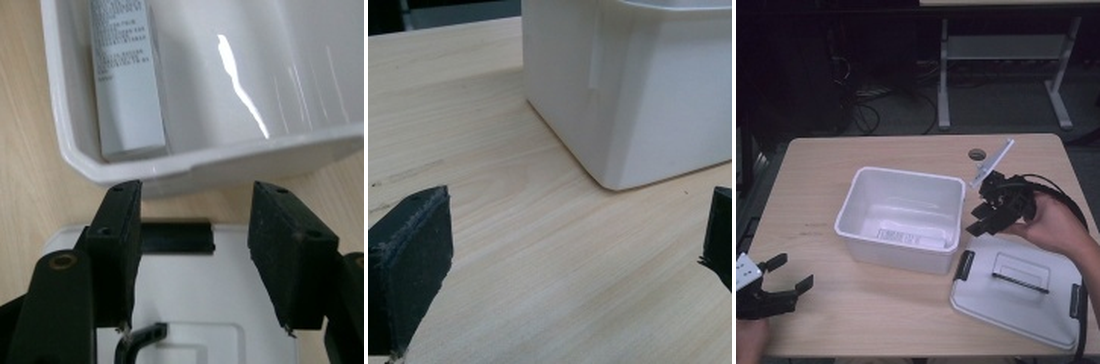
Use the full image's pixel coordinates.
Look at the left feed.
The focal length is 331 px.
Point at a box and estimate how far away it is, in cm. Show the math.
Position in the image: (126, 84)
Opposite edges: (94, 80), (156, 74)
Size in pixels = sqrt((156 - 94)**2 + (80 - 74)**2) = 62 px
Physical size ~ 3.5 cm
Distance = focal length * physical size / size in pixels = 331 * 3.5 / 62 = 18.7 cm
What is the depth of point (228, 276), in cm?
22.2
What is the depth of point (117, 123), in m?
0.180
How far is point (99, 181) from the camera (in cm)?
13.6
